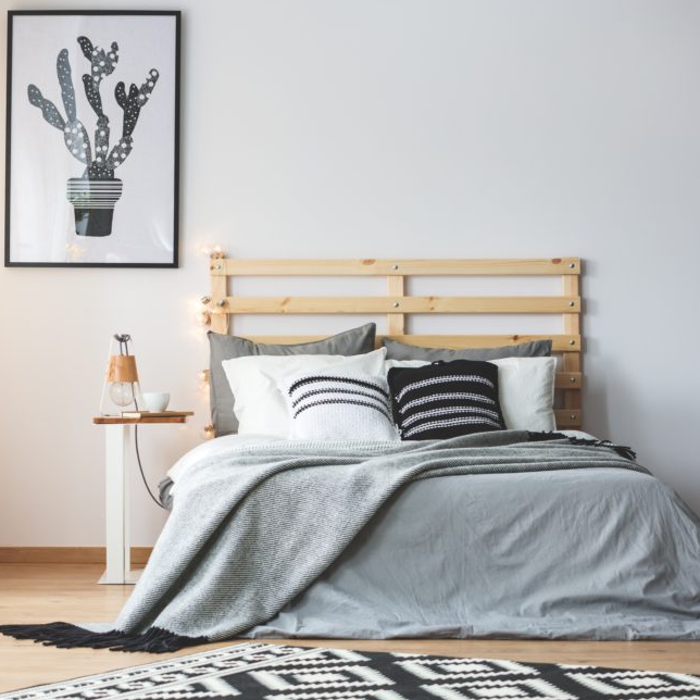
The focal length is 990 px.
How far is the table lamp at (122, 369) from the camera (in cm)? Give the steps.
Edge pixels: (119, 333), (119, 413)
Physical size ≈ 30.4 cm
Apparent size = 413 - 333 = 80 px
Depth = focal length * physical size / apparent size = 990 * 30.4 / 80 = 376.2 cm
